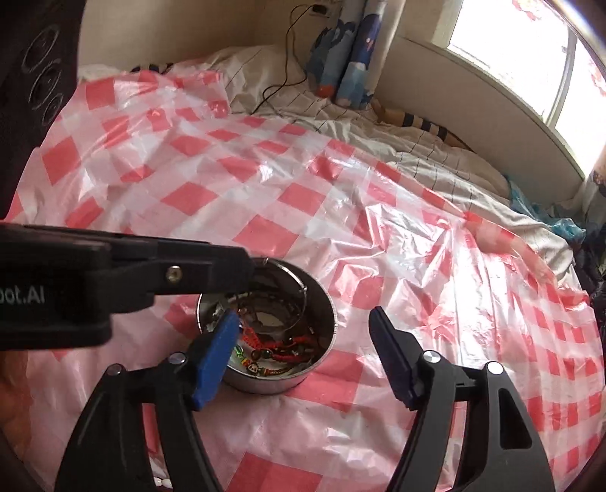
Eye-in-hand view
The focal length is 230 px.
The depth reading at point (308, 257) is 25.4 cm.
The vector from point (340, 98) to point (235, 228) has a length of 65.0 cm.
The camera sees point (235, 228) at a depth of 24.8 cm.
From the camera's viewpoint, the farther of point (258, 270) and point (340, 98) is point (340, 98).
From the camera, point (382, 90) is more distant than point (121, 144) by 45.9 cm.
